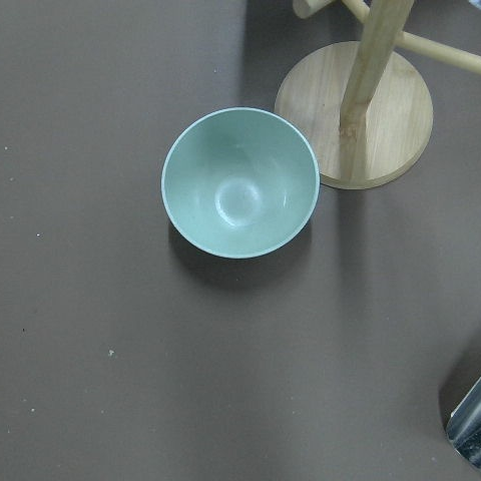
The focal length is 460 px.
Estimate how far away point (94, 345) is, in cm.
43.6
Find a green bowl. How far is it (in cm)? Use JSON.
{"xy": [237, 180], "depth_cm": 44.4}
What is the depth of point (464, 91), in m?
0.46
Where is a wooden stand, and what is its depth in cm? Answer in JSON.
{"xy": [379, 110], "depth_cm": 44.6}
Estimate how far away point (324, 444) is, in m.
0.40
